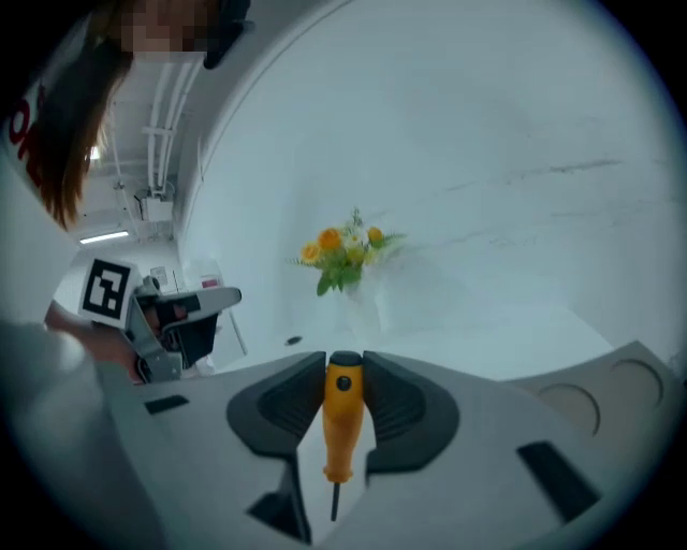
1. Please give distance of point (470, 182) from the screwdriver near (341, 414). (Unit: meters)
0.397 meters
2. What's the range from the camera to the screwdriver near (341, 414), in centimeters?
9.4 centimeters
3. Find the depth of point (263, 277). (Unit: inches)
25.6 inches
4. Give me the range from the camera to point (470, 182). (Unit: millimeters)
242 millimeters
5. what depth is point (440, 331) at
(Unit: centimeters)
33.2 centimeters
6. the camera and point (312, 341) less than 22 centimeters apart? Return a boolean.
False
